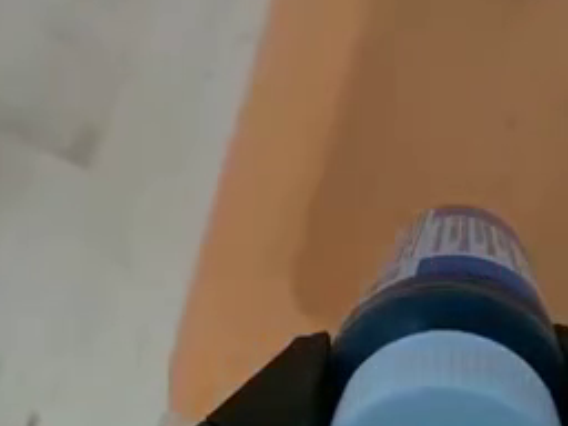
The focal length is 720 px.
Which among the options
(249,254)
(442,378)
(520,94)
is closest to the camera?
(442,378)

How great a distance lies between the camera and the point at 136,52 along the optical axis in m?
0.213

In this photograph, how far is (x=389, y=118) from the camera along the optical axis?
0.200 metres

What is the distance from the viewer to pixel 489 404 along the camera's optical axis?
0.068 metres

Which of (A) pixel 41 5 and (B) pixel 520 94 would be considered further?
(A) pixel 41 5

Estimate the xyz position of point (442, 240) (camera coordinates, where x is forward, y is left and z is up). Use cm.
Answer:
(11.5, -2.6, -0.5)

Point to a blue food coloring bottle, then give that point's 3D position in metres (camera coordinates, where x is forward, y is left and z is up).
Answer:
[447,371], at (0.072, -0.017, -0.016)

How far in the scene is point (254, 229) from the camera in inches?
8.39

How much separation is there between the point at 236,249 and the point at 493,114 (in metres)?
0.084

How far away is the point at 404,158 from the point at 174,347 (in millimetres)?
91

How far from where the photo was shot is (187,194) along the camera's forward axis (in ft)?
0.710

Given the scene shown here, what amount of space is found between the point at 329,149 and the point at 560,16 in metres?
0.073

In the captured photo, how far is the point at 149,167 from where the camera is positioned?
0.218 m

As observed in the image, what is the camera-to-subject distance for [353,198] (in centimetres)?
20.5

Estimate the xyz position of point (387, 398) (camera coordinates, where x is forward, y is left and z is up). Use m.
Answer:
(0.071, -0.010, -0.019)

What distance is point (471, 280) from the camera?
0.092 m

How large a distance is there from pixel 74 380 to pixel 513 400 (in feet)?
0.624

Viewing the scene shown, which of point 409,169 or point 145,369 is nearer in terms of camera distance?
point 409,169
